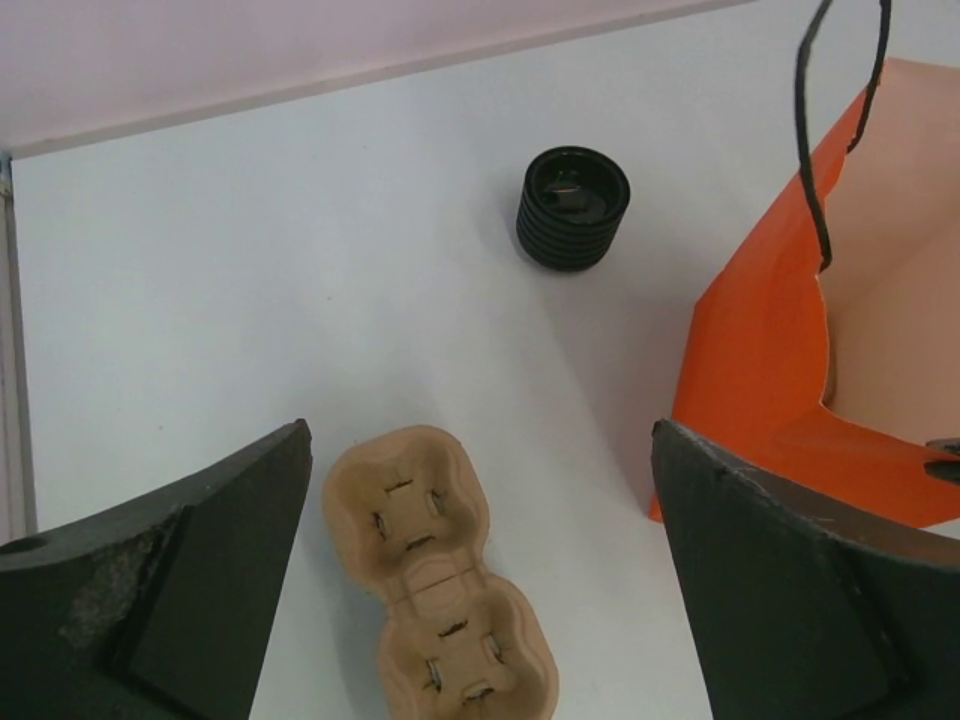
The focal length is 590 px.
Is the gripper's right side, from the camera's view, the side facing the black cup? yes
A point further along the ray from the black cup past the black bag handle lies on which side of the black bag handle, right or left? right
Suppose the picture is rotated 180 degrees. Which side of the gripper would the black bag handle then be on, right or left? left
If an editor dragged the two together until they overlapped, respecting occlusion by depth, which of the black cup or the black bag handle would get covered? the black cup
